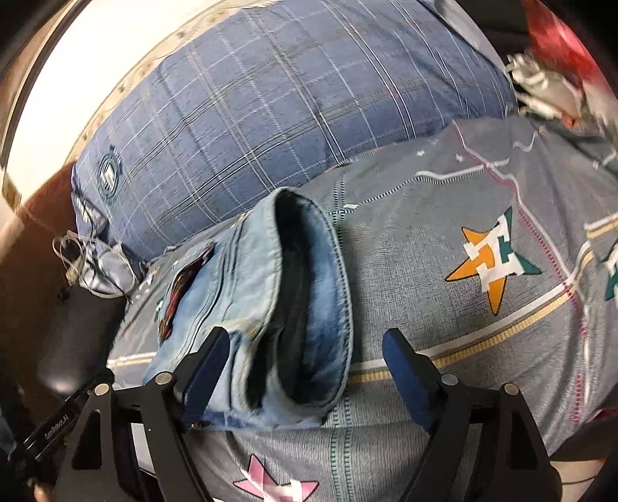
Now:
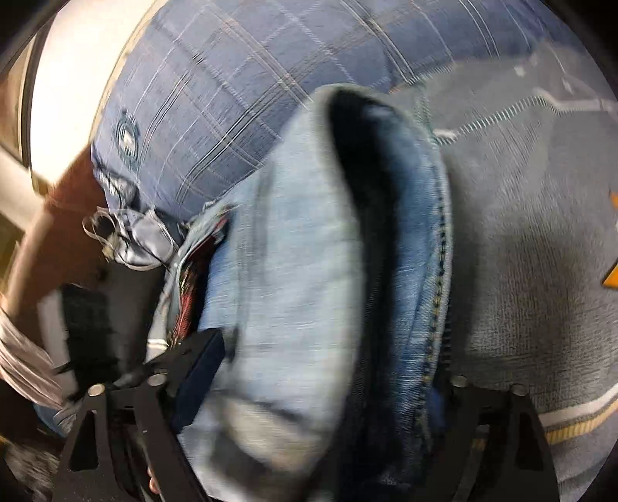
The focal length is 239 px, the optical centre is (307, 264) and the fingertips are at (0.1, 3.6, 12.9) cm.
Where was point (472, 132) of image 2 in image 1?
[368, 204]
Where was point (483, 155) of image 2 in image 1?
[370, 219]
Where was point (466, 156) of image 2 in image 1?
[359, 220]
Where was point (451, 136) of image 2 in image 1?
[353, 208]
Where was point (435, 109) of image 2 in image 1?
[349, 189]
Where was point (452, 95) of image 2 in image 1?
[363, 177]
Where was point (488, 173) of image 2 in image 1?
[371, 229]
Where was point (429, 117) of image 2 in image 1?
[344, 195]
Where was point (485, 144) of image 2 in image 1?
[373, 212]
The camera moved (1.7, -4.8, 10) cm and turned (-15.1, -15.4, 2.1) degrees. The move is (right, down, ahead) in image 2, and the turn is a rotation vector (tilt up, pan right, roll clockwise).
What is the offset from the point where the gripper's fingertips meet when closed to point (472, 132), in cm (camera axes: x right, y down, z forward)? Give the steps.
In image 1: (368, 204)
Lens distortion: too large to triangulate
Depth ~ 12.7 cm
Right of the camera ~ 12.4 cm
Down from the camera ~ -9.9 cm
From the fingertips = (right, down, depth) - fingertips = (12.4, -9.9, 12.7) - (0.1, 3.6, 12.9) = (12.3, -13.5, -0.2) cm
Between the fingers? no
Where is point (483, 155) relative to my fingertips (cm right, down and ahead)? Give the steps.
In image 1: (370, 219)
Lens distortion: too large to triangulate
Depth ~ 11.6 cm
Right of the camera ~ 11.8 cm
Down from the camera ~ -7.3 cm
From the fingertips = (right, down, depth) - fingertips = (11.8, -7.3, 11.6) - (0.1, 3.6, 12.9) = (11.7, -10.9, -1.3) cm
Between the fingers? no
